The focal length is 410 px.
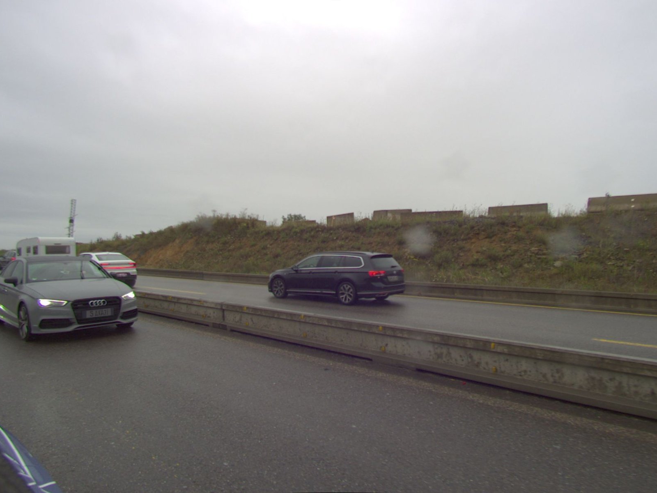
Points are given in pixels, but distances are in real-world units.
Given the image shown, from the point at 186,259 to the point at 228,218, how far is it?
4.67 metres

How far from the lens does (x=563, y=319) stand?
856 cm

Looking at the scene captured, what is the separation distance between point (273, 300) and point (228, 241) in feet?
68.9

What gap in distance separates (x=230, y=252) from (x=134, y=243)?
26.8 meters

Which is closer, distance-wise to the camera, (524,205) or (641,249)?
(641,249)

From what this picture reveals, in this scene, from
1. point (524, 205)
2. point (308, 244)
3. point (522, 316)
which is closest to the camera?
point (522, 316)

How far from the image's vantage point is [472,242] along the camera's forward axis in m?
20.0

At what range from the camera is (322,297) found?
11710 millimetres

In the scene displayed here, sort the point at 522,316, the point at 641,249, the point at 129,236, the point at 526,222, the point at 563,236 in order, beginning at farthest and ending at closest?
1. the point at 129,236
2. the point at 526,222
3. the point at 563,236
4. the point at 641,249
5. the point at 522,316

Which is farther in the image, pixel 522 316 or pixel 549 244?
pixel 549 244

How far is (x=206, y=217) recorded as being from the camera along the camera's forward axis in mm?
38048

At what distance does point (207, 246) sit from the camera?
3363 centimetres

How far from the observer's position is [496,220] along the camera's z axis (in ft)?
66.7

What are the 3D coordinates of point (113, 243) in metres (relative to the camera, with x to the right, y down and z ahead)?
(-26.67, -0.44, 51.59)

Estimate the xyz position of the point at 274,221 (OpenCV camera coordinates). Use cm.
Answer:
(-519, -232, 3938)

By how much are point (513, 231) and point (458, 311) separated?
1158 cm

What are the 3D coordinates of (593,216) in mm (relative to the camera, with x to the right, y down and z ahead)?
(13090, -1428, 19914)

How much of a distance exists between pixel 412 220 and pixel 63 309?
19.1 meters

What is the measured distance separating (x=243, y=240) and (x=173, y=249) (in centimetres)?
915

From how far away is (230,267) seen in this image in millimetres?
26698

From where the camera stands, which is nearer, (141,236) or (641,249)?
(641,249)

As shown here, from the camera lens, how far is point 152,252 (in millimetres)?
43385

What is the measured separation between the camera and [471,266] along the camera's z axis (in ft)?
61.7
